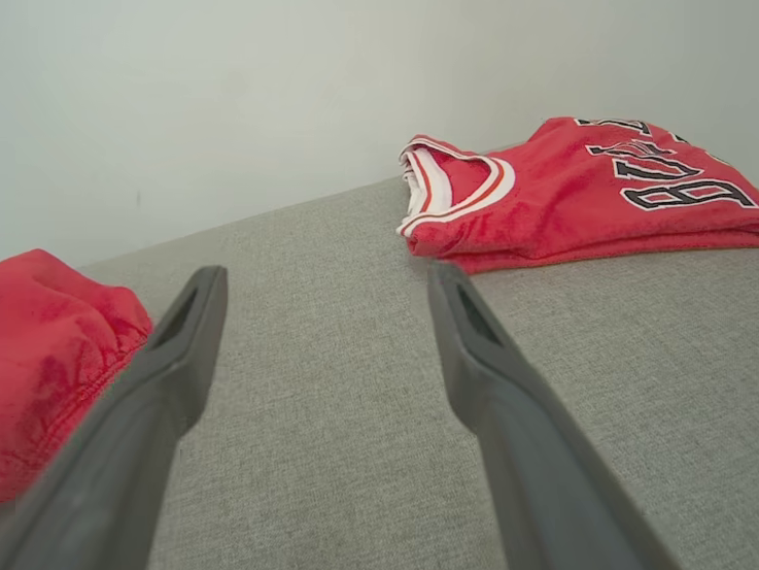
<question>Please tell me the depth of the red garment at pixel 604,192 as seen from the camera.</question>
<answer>30.0 centimeters</answer>
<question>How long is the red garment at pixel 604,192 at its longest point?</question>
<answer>20.3 centimeters</answer>
